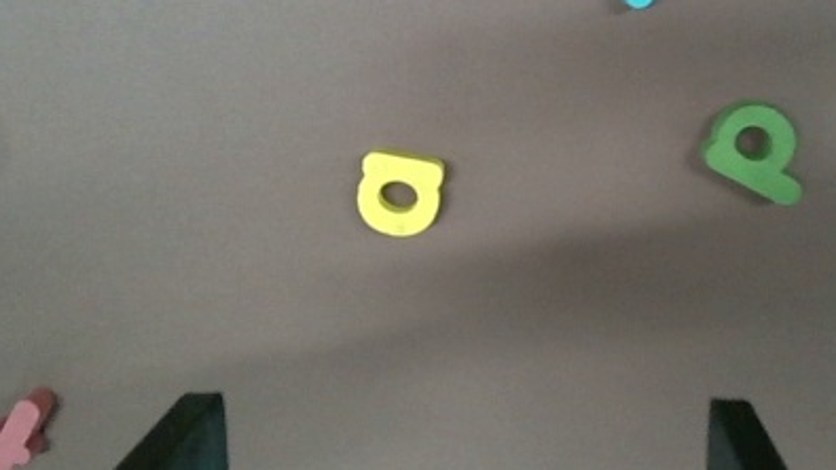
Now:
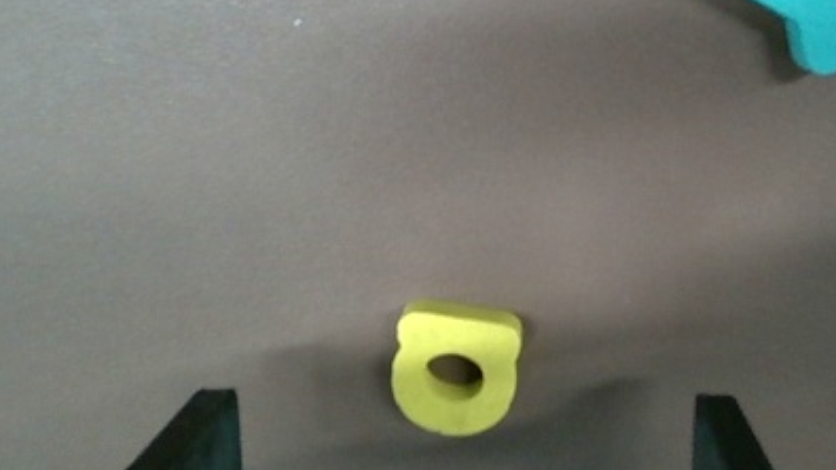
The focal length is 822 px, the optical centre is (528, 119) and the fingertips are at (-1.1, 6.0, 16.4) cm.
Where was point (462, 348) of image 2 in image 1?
[405, 178]
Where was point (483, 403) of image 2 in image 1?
[417, 214]
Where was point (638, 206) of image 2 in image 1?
[522, 90]
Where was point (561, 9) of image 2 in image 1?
out of view
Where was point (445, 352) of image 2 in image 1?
[393, 180]
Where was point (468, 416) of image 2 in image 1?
[407, 223]
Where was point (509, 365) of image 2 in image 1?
[434, 190]
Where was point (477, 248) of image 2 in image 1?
[417, 114]
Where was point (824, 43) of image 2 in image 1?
out of view
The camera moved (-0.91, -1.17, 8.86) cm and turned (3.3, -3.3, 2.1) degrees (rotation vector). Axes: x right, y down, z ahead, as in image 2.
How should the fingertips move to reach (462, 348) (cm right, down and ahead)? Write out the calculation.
In image 1: (405, 178)
Lens distortion: small
Corrected for the turn = (405, 178) rotated by (-3.3, 3.3, -2.1) degrees = (456, 229)
Shift in y = 229 − 348 = -119 px
Pixels from centre = 229 − 119 = 110 px
Depth = (focal length × move down − pixels from centre × move ahead) ÷ shift = (822 × (-1.17) − 110 × 8.86) ÷ (-119) = (-961.74 − 974.6) ÷ (-119) = -1936.34 ÷ (-119) = 16.3 cm
Right of the camera = (x − centre x) × depth ÷ focal length = (462 − 528) × 16.3 ÷ 822 = -1.3 cm
Down from the camera = (y − centre y) × depth ÷ focal length = (348 − 119) × 16.3 ÷ 822 = 4.5 cm
Offset = (right, down, depth) − fingertips = (-1.3, 4.5, 16.3) − (-1.1, 6.0, 16.4) = (-0.2, -1.5, -0.1) cm
Between the fingers? maybe
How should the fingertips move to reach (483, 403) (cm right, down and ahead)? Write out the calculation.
In image 1: (417, 214)
Lens distortion: small
Corrected for the turn = (417, 214) rotated by (-3.3, 3.3, -2.1) degrees = (469, 265)
Shift in y = 265 − 403 = -138 px
Pixels from centre = 265 − 119 = 146 px
Depth = (focal length × move down − pixels from centre × move ahead) ÷ shift = (822 × (-1.17) − 146 × 8.86) ÷ (-138) = (-961.74 − 1293.56) ÷ (-138) = -2255.3 ÷ (-138) = 16.3 cm
Right of the camera = (x − centre x) × depth ÷ focal length = (483 − 528) × 16.3 ÷ 822 = -0.9 cm
Down from the camera = (y − centre y) × depth ÷ focal length = (403 − 119) × 16.3 ÷ 822 = 5.6 cm
Offset = (right, down, depth) − fingertips = (-0.9, 5.6, 16.3) − (-1.1, 6.0, 16.4) = (0.2, -0.4, -0.1) cm
Between the fingers? yes
